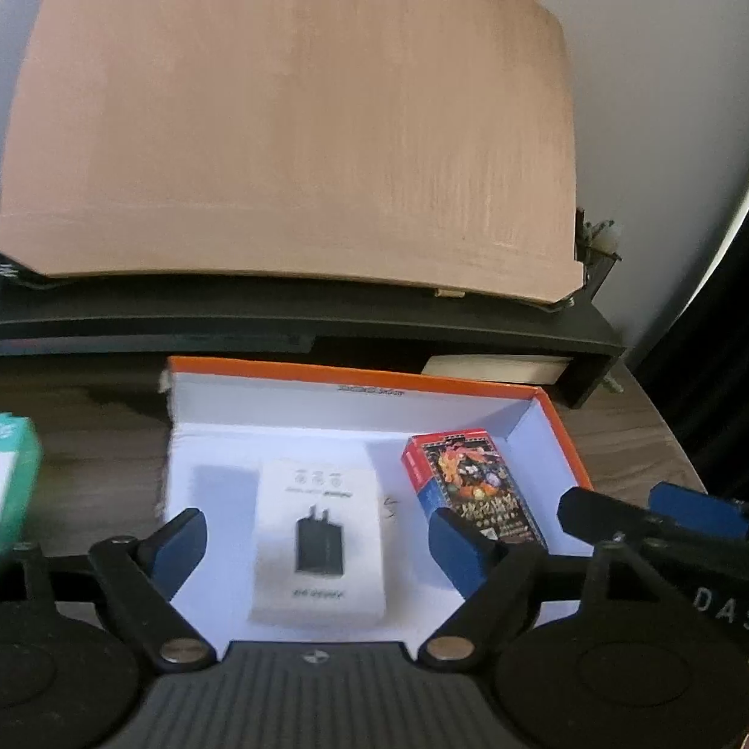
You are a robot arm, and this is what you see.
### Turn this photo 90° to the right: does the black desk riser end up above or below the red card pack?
Above

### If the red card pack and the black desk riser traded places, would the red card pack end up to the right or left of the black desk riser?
Left

